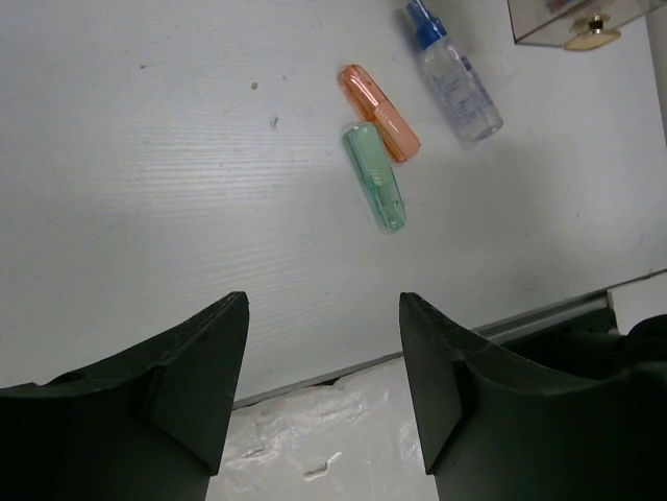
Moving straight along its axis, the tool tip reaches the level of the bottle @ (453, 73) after 249 mm.
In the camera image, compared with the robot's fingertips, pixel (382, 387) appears lower.
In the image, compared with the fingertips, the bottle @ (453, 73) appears higher.
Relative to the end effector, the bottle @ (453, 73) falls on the right.
